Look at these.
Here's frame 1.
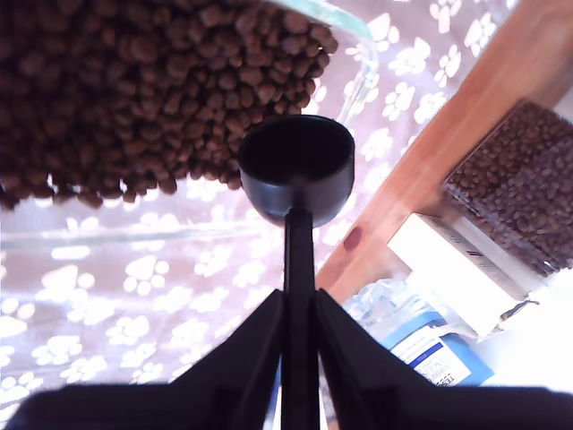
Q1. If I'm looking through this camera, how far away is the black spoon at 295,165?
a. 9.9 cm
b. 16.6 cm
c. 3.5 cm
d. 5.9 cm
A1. b

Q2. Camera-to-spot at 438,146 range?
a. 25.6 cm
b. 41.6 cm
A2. b

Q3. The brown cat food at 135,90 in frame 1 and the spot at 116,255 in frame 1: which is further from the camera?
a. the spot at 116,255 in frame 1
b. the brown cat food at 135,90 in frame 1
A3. a

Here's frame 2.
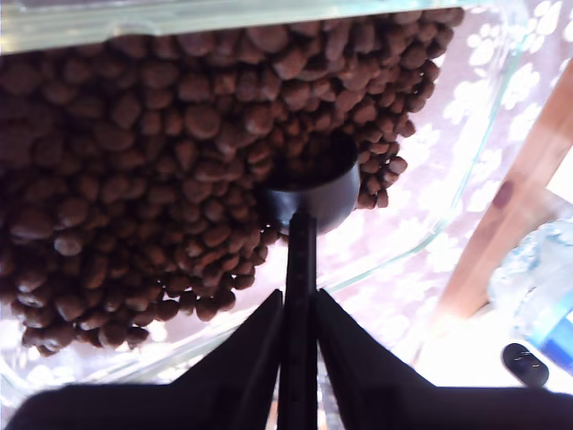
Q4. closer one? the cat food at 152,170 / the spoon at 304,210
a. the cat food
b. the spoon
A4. a

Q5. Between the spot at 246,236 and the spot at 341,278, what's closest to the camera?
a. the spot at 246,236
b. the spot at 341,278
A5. a

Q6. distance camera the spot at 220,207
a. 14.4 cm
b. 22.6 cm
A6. a

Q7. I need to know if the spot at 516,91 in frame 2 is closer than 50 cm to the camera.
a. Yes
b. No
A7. a

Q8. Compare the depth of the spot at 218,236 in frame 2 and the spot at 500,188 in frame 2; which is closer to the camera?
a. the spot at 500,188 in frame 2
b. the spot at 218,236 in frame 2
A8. b

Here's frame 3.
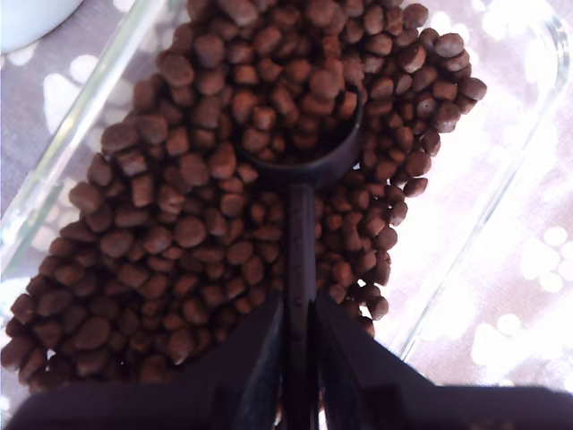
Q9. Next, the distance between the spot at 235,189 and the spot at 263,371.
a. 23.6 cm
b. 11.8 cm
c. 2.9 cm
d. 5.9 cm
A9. d

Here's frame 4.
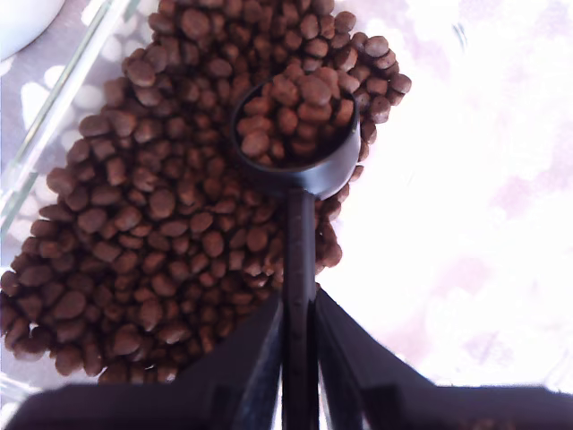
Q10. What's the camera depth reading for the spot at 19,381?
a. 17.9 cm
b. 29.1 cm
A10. a

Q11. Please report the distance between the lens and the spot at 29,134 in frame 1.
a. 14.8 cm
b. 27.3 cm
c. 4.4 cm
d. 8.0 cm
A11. a

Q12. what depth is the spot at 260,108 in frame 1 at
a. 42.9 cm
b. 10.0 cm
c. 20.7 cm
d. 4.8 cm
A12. c

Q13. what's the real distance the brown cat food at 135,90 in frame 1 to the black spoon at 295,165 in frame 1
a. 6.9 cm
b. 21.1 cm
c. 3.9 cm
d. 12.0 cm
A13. a

